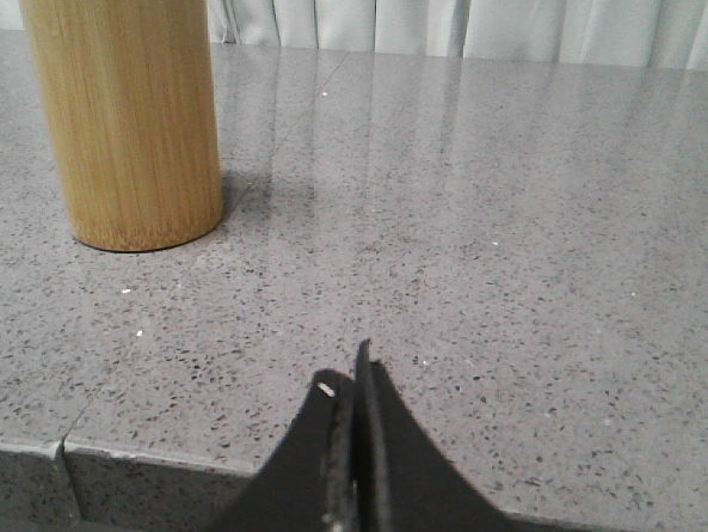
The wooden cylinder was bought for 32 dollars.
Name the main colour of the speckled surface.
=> grey
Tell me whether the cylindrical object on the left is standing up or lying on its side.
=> standing upright
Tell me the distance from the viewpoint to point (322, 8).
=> 0.709 m
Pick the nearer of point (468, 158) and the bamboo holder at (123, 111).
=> The bamboo holder at (123, 111)
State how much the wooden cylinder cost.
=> 32 dollars
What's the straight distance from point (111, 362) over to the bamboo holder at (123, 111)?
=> 0.111 m
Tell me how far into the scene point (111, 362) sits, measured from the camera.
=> 0.223 m
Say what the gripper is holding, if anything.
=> nothing
